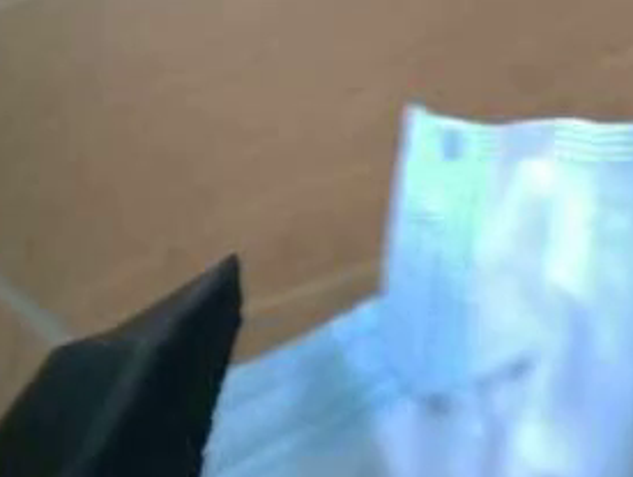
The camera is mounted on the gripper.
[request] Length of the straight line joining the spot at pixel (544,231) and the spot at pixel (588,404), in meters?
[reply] 0.034 m.
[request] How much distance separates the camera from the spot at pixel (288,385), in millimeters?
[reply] 174 mm.
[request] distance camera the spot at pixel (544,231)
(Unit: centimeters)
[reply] 16.7 cm.
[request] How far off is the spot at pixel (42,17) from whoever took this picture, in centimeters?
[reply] 30.2 cm.
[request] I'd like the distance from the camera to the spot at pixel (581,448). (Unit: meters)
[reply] 0.145 m.
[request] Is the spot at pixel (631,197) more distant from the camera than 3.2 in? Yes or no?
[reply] Yes.
